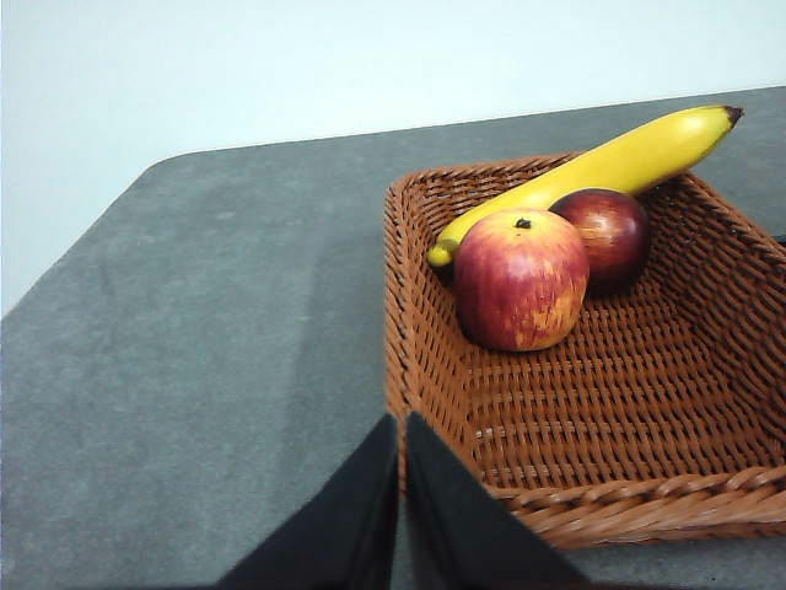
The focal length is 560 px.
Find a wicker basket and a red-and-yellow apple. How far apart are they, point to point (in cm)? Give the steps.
Wicker basket: at (636, 430), depth ≈ 25.5 cm
Red-and-yellow apple: at (520, 264), depth ≈ 26.6 cm
Gap in the image plane ≈ 9.1 cm
Depth gap = 26.6 - 25.5 = 1.1 cm
Distance = √(gap in the image plane² + depth gap²) = √(9.1² + 1.1²) = 9.2 cm
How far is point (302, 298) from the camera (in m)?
0.392
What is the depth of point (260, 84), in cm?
66.6
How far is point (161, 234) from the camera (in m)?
0.503
